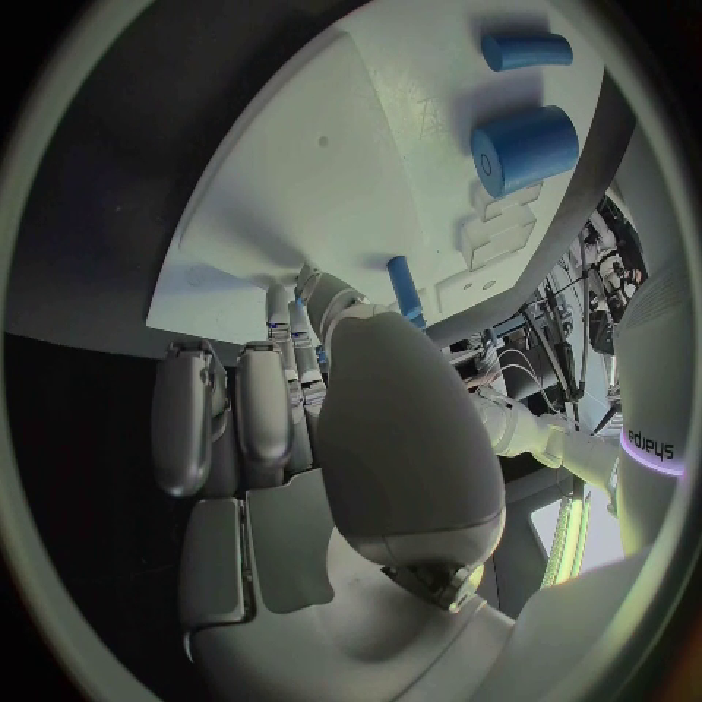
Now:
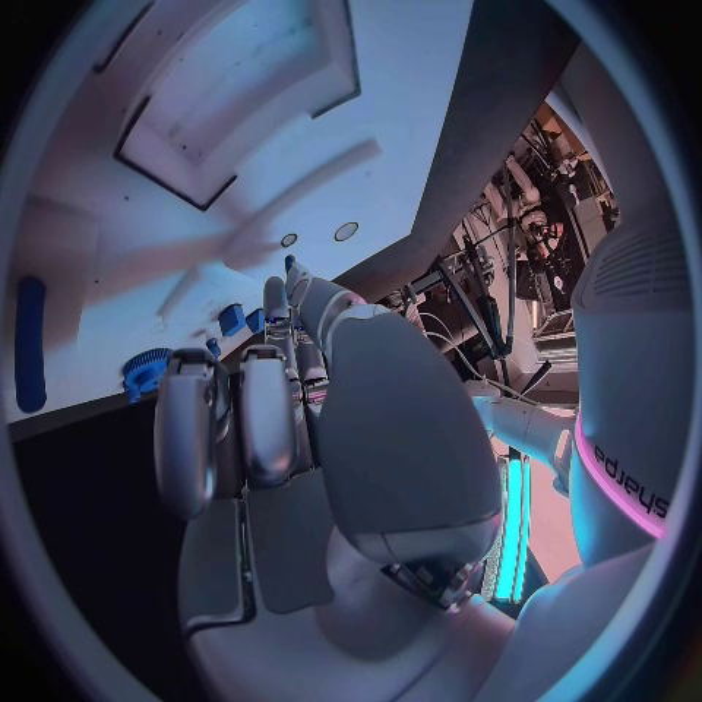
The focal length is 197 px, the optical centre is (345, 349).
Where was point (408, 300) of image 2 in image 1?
[488, 343]
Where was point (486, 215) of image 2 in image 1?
[566, 262]
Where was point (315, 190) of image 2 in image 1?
[489, 266]
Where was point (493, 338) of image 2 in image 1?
[568, 382]
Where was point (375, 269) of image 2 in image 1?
[484, 309]
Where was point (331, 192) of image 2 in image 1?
[493, 267]
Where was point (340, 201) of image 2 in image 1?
[493, 271]
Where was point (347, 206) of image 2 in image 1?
[494, 273]
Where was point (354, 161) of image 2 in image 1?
[506, 256]
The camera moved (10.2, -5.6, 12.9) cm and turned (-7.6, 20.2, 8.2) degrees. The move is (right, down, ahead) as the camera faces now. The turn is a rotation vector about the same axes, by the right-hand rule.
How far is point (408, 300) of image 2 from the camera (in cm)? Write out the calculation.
Match in image 1: (488, 343)
Lens distortion: too large to triangulate
Depth by eye ≈ 132.6 cm
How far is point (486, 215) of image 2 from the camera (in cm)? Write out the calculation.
Match in image 1: (566, 262)
Lens distortion: too large to triangulate
Depth by eye ≈ 215.5 cm
